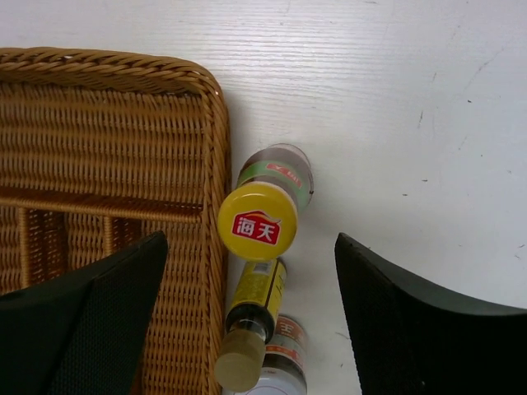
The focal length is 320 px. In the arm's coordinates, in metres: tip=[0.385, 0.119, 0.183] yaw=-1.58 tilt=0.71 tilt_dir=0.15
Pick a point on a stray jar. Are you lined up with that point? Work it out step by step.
Stray jar: at (258, 213)
Where the gripper would land if it went straight down: (250, 238)
Gap right in the picture ≈ 0.007 m
Gap up in the picture ≈ 0.016 m
Picture right, in the arm's axes = (cos(yaw), sin(yaw)) = (cos(-1.58), sin(-1.58)) = (-0.009, -1.000)
Picture up, in the arm's axes = (-sin(yaw), cos(yaw)) = (1.000, -0.009)
Move = gap right × picture right + gap up × picture up = 0.007 × (-0.009, -1.000) + 0.016 × (1.000, -0.009) = (0.016, -0.007) m
Target = tip + move = (0.385, 0.119) + (0.016, -0.007) = (0.401, 0.112) m
Distance to move = √(0.016² + (-0.007)²) = 0.017 m
Lined up (within 0.02 m)? 0.017 < 0.02, so yes
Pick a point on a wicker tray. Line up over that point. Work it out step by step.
Wicker tray: at (114, 137)
Where the gripper would land if it went straight down: (250, 238)
Gap right in the picture ≈ -0.166 m
Gap up in the picture ≈ 0.046 m
Picture right, in the arm's axes = (cos(yaw), sin(yaw)) = (cos(-1.58), sin(-1.58)) = (-0.009, -1.000)
Picture up, in the arm's axes = (-sin(yaw), cos(yaw)) = (1.000, -0.009)
Move = gap right × picture right + gap up × picture up = -0.166 × (-0.009, -1.000) + 0.046 × (1.000, -0.009) = (0.047, 0.166) m
Target = tip + move = (0.385, 0.119) + (0.047, 0.166) = (0.432, 0.285) m
Distance to move = √(0.047² + 0.166²) = 0.173 m
Lined up to begin with (within 0.02 m)? 0.173 ≥ 0.02, so no
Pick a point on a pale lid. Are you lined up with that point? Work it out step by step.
Pale lid: at (242, 351)
Where the gripper would land if it went straight down: (250, 238)
Gap right in the picture ≈ -0.008 m
Gap up in the picture ≈ -0.078 m
Picture right, in the arm's axes = (cos(yaw), sin(yaw)) = (cos(-1.58), sin(-1.58)) = (-0.009, -1.000)
Picture up, in the arm's axes = (-sin(yaw), cos(yaw)) = (1.000, -0.009)
Move = gap right × picture right + gap up × picture up = -0.008 × (-0.009, -1.000) + (-0.078) × (1.000, -0.009) = (-0.078, 0.009) m
Target = tip + move = (0.385, 0.119) + (-0.078, 0.009) = (0.307, 0.128) m
Distance to move = √((-0.078)² + 0.009²) = 0.079 m
Lined up (within 0.02 m)? 0.079 ≥ 0.02, so no
